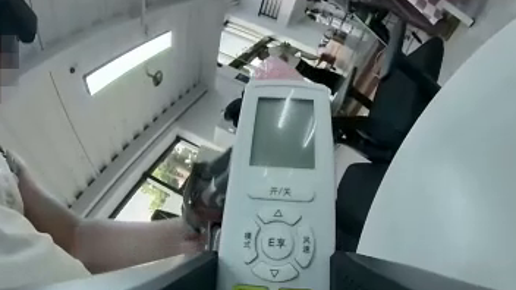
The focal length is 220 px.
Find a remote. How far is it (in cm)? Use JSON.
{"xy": [279, 217], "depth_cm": 9.8}
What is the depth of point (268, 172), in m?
0.103
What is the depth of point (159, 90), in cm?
315.9
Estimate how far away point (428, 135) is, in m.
0.292
